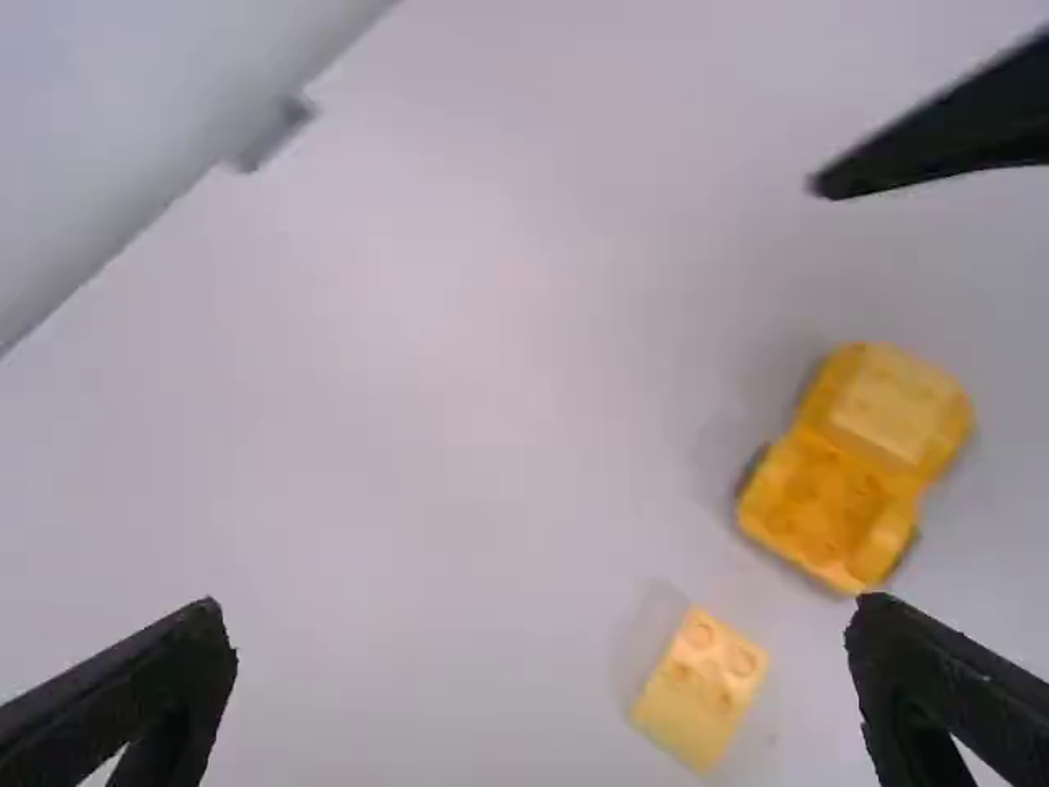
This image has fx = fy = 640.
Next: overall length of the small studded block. 47 mm.
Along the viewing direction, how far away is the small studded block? 219 mm.
